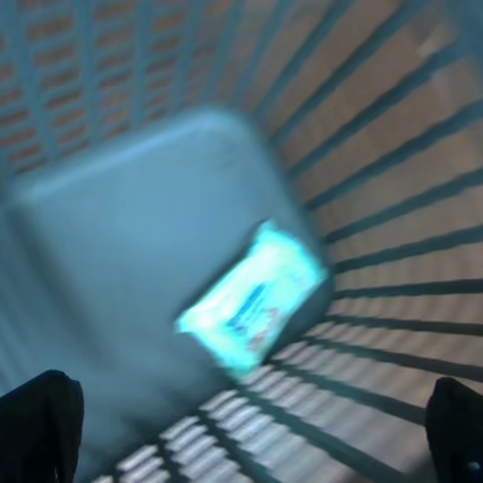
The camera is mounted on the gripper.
Compared with the jaws, the grey basket at (451,201) is off to the right.
The axial distance from the jaws to the grey basket at (451,201) is 18.7 centimetres.
From the fingertips, the distance to the light teal packet at (252,298) comes to 27.8 centimetres.
